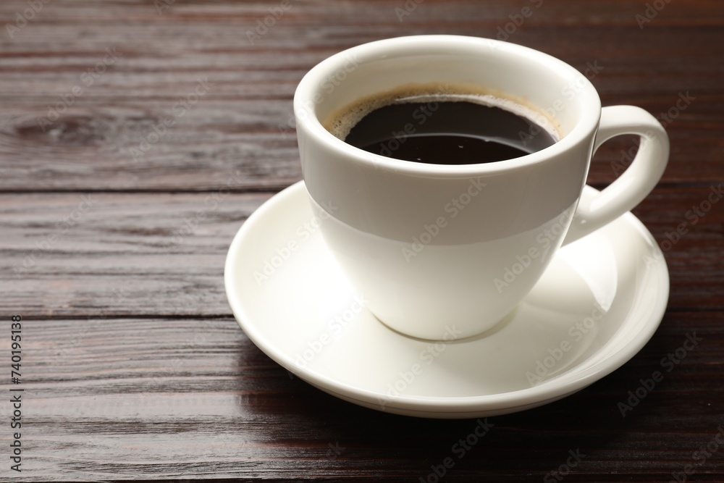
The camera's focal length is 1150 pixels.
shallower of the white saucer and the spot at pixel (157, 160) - The white saucer.
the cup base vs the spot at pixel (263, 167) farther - The spot at pixel (263, 167).
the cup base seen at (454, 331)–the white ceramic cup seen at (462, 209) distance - 5.3 cm.
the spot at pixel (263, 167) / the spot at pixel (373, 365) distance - 14.1 cm.
